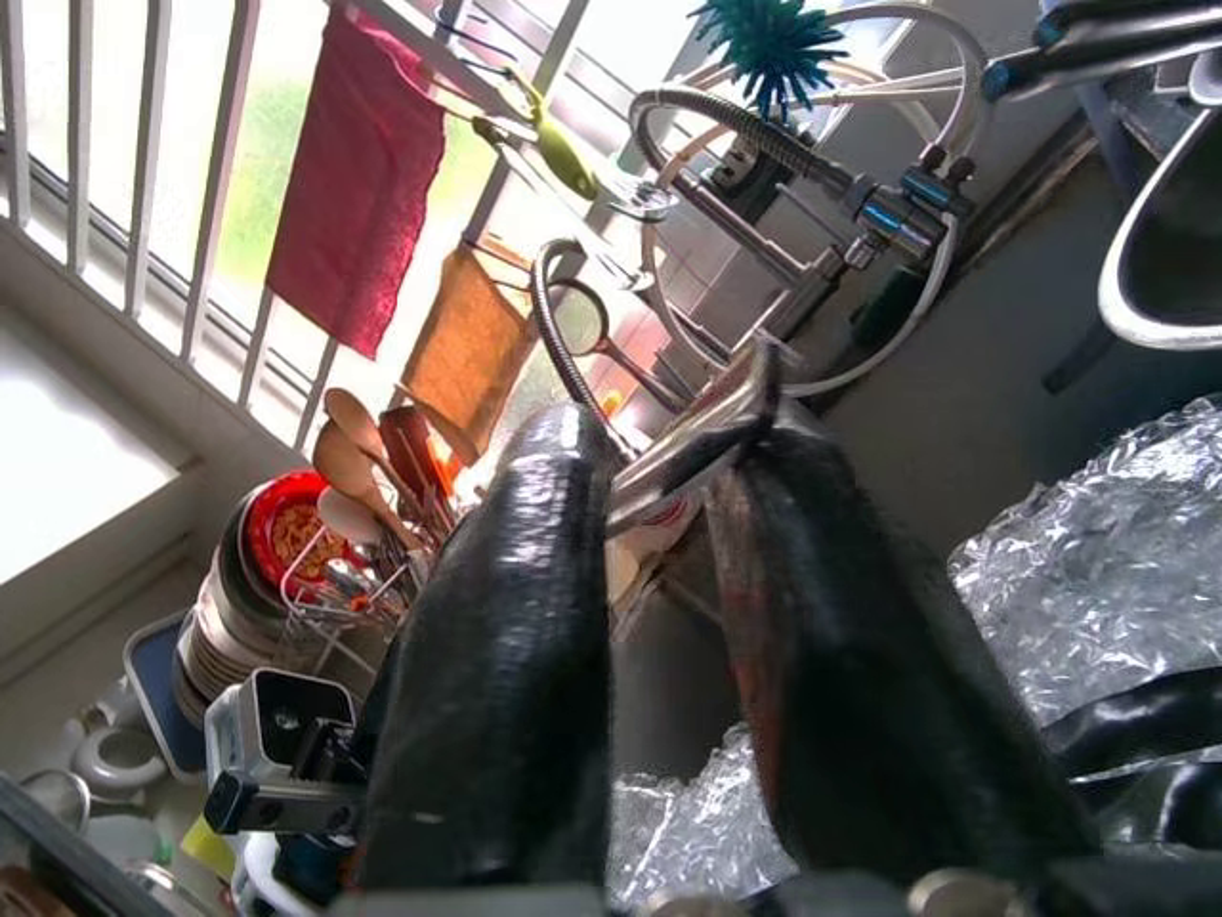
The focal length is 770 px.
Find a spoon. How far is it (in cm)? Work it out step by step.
Pixel: (340, 463)
Opposite edges: (317, 438), (422, 544)
Apparent span = √((422 - 317)² + (544 - 438)²) = 149 px
Real span ≈ 16.1 cm
Depth = focal length · real span / apparent span = 770 · 16.1 / 149 = 83.2 cm
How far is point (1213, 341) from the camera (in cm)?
15.4
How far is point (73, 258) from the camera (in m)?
1.01
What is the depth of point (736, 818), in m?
0.20
